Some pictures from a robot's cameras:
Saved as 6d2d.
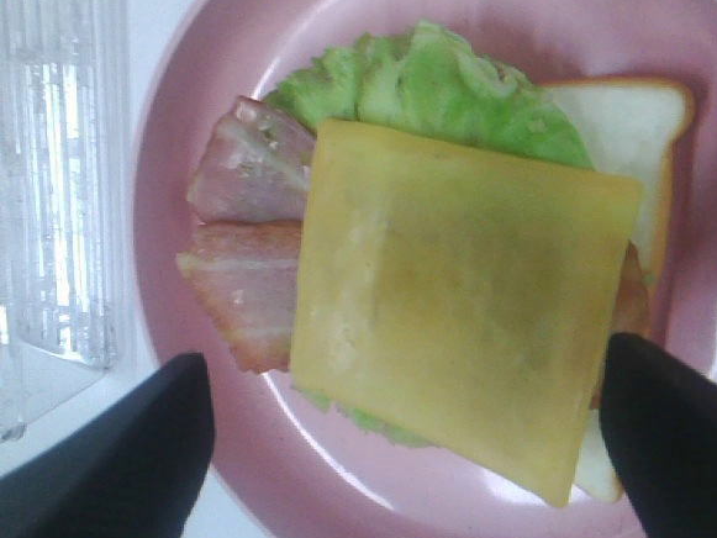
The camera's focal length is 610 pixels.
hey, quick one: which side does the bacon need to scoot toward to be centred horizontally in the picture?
right

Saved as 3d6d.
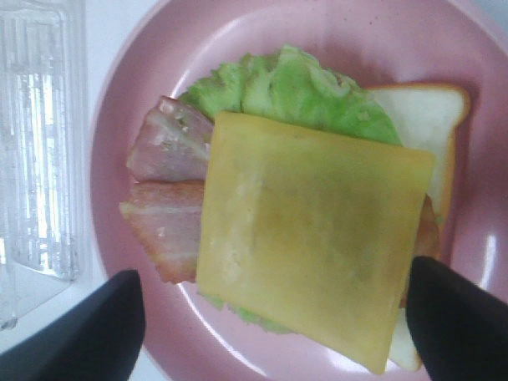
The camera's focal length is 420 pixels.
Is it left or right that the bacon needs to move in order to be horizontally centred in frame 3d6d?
right

